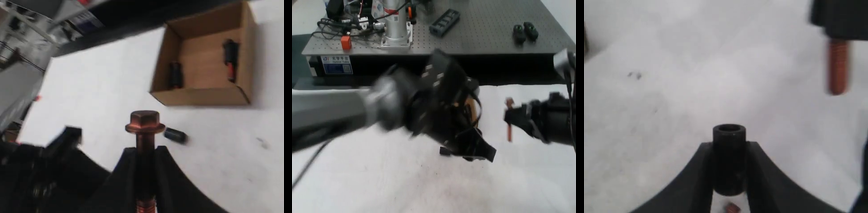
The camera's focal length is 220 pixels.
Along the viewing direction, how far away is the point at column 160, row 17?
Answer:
0.526 meters
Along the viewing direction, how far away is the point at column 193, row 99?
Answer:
0.343 meters
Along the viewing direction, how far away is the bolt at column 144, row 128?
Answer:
0.100 meters
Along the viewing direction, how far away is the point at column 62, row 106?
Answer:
0.612 meters
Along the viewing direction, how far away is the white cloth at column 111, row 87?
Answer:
0.520 meters
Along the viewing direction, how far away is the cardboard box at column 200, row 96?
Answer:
0.328 meters
